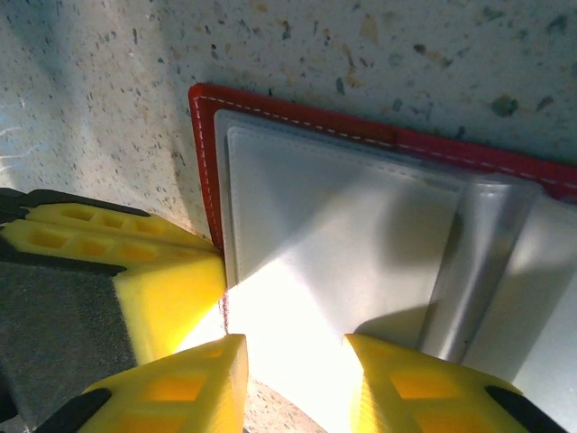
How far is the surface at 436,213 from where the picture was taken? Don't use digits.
Sixty-four millimetres

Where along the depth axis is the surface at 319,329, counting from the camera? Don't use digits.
Ninety-nine millimetres

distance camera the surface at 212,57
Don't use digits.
Ninety-two millimetres

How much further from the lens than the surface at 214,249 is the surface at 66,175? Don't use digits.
Seventy-five millimetres

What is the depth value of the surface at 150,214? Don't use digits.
One hundred thirty-three millimetres

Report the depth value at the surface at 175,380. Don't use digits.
Seventy-one millimetres

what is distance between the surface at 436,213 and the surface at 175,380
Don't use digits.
Sixty millimetres

